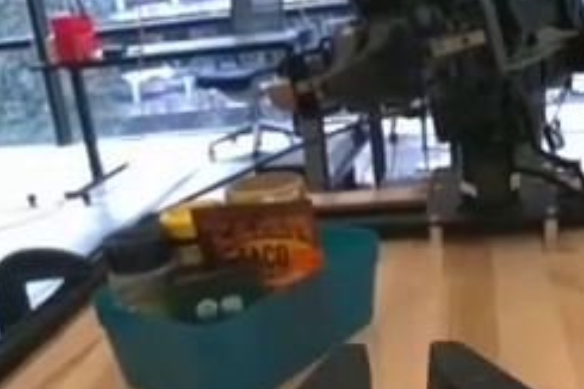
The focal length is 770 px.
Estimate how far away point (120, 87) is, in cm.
502.3
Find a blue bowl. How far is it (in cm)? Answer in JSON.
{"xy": [213, 368], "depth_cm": 47.2}
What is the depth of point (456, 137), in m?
0.73
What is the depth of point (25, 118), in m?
5.13
